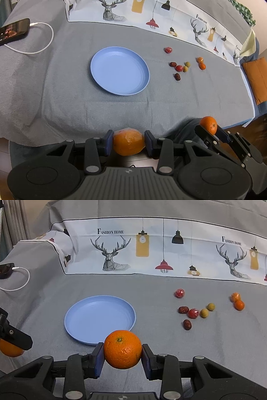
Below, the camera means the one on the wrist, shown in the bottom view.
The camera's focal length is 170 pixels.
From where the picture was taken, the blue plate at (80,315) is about 19.1 inches away.
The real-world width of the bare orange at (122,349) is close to 1.2 inches.
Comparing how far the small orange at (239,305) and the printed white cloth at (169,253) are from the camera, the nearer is the small orange.
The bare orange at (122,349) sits 4.9 inches from the camera.
